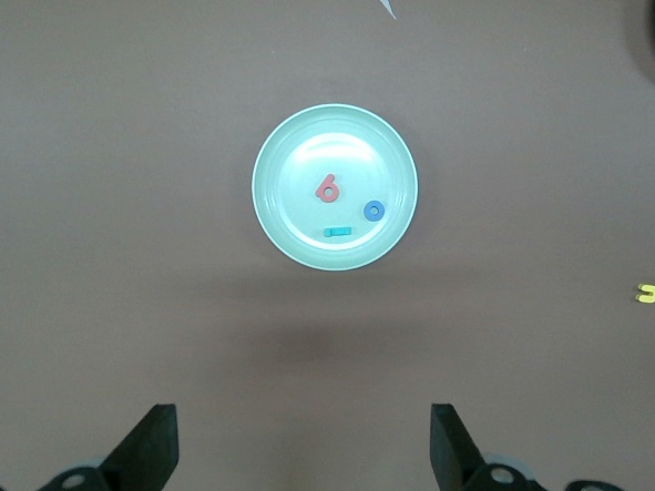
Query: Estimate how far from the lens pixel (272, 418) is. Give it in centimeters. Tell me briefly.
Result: It's 58.3cm away.
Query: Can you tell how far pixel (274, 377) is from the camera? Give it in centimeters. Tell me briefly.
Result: Estimated at 57.4cm.
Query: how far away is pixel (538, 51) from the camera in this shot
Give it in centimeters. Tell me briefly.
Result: About 51.1cm from the camera.
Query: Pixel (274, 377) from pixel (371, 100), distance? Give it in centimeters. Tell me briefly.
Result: Roughly 37.8cm in a straight line.
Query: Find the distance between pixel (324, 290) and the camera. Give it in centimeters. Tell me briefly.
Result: 55.6cm.
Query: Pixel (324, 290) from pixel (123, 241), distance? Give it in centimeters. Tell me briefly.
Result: They're about 26.5cm apart.
